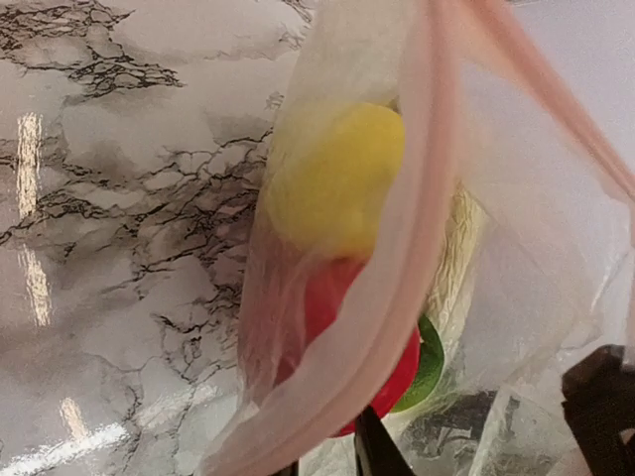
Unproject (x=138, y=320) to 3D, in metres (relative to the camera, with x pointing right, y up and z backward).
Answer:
(-0.092, -0.038, -0.147)

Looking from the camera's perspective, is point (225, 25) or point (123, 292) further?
point (225, 25)

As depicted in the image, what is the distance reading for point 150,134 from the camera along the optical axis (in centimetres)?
15.7

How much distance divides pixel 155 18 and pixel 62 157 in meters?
0.104

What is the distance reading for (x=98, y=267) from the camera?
133mm

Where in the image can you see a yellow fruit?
[332,178]

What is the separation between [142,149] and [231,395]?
0.502 feet

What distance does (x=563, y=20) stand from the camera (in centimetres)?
44.9

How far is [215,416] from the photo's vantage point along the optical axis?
17.7 cm

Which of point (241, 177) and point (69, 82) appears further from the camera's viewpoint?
point (241, 177)

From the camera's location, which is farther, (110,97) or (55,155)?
(110,97)

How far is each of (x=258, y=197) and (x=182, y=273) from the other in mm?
79

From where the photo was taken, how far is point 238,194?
0.678 feet

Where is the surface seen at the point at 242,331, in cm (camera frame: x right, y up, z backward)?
(-5.1, -5.5, -20.3)

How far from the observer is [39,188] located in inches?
4.30

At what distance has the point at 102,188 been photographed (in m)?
0.136

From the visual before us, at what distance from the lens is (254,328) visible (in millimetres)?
211

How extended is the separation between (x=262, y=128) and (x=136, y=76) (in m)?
0.098
